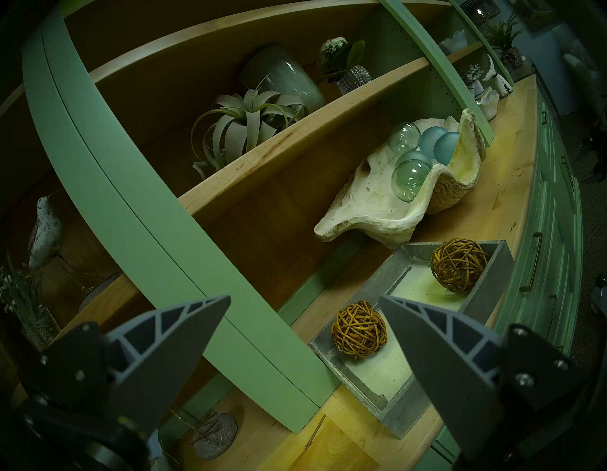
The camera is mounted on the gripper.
Distance between point [95, 264] and point [371, 434] please
(in centimeters) A rough figure will do.
Answer:
63
Which one is more distant from the lens: point [285, 197] or point [190, 184]?
Answer:
point [285, 197]
Measure how much further back point [422, 256] is relative to point [331, 358]. (in centimeters) A rough figure will do.
Answer:
6
Would you say point [371, 434] sits under 10 centimeters away from the camera? (yes/no)
Answer:
No.
Camera-to-point [508, 164] range in centimeters? A rough figure will do.
Answer:
49
the camera and point [95, 264] more than 30 centimeters apart? (yes/no)
Answer:
Yes.
